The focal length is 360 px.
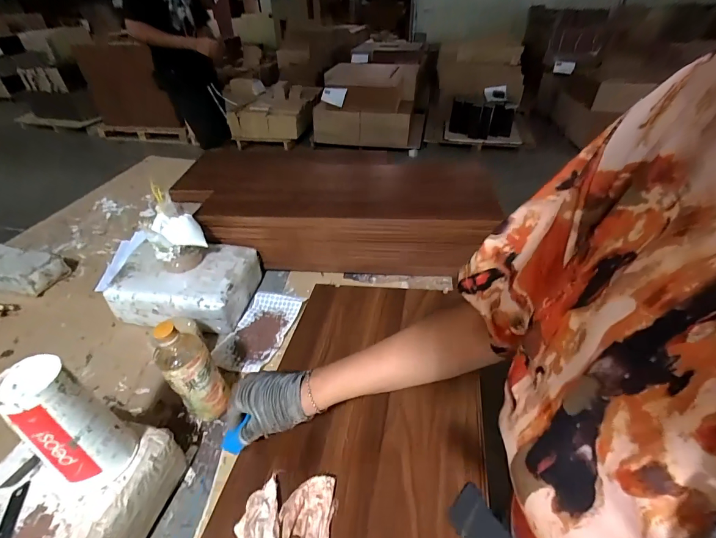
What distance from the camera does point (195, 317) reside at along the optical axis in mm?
770

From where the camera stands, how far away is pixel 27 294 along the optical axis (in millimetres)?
925

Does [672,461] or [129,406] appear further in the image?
[129,406]

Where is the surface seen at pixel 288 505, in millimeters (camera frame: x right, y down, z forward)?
(-85, 290, 436)

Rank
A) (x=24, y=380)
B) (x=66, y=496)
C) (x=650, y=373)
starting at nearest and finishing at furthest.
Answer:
1. (x=650, y=373)
2. (x=24, y=380)
3. (x=66, y=496)

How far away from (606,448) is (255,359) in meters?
0.650

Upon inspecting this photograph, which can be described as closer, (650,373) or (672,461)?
(672,461)

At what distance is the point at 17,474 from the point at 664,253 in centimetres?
73.9

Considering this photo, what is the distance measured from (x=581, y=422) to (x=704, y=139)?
0.520 feet

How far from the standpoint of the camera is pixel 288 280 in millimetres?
953

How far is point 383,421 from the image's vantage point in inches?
20.32

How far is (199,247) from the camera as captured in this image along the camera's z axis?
829 mm

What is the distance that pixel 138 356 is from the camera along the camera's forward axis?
0.759 m

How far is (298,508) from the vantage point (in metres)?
0.435

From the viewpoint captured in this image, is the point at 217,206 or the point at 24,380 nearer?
the point at 24,380

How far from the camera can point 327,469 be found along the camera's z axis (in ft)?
1.614

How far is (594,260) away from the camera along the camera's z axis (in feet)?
0.724

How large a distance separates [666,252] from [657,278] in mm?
14

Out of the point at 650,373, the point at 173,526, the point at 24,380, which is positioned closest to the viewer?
the point at 650,373

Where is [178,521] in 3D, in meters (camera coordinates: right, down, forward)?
(-0.261, 0.368, 0.517)

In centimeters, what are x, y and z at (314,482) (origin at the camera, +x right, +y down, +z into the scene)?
(-5.5, 27.4, 45.6)

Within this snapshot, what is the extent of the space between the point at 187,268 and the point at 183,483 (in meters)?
0.459

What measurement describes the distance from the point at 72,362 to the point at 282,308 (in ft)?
1.545
